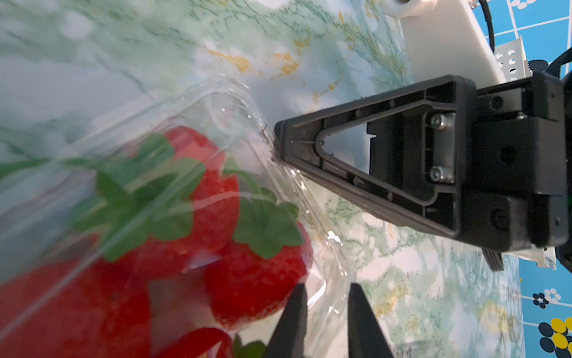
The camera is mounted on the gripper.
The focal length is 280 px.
What is the distance between the camera and the spot at (144,137) (centimeters)? Answer in a sentence. -> In this image, the depth of the spot at (144,137) is roughly 10.7 centimetres.
what is distance between the spot at (242,65) and the spot at (336,273)
(Unit: centimeters) Answer in a sentence. -> distance from the spot at (242,65) to the spot at (336,273) is roughly 12.6 centimetres
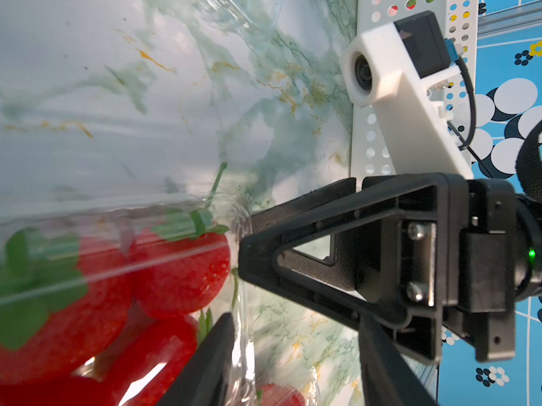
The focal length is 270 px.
What is the distance between the camera and the spot at (132,149) (centimeters)? Answer in a sentence. -> In this image, the depth of the spot at (132,149) is roughly 11.8 centimetres.
what is distance between the spot at (138,326) and the spot at (238,185)
(Unit: centimeters) Answer in a sentence. -> distance from the spot at (138,326) to the spot at (238,185) is roughly 8.1 centimetres
